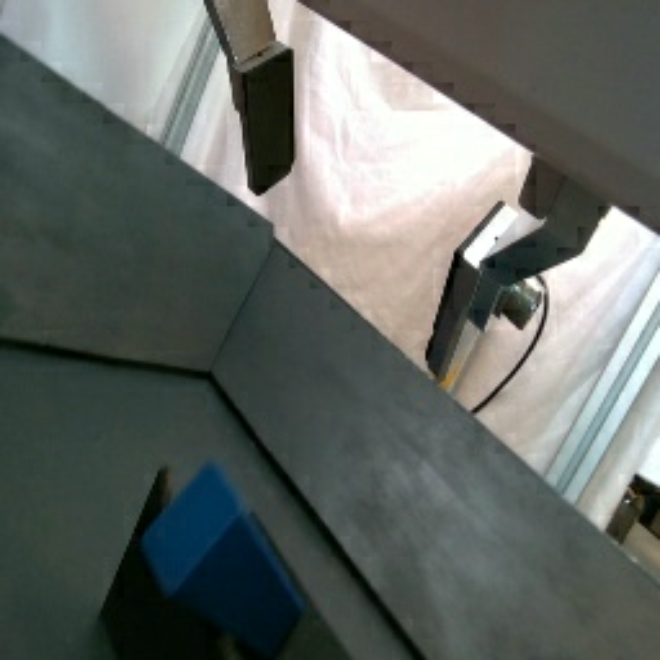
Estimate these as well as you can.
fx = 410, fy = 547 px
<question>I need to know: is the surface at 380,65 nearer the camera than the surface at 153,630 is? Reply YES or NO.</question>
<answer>NO</answer>
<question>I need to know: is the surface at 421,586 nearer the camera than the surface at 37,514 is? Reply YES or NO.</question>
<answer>NO</answer>
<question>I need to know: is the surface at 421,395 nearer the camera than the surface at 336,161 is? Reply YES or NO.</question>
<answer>YES</answer>
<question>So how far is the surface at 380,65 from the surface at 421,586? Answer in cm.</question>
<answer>approx. 61.6 centimeters</answer>
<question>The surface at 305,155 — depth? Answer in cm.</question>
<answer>approx. 73.5 centimeters</answer>
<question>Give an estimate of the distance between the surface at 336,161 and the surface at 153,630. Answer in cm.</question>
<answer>approx. 61.6 centimeters</answer>
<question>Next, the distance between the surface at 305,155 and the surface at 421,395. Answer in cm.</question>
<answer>approx. 41.4 centimeters</answer>
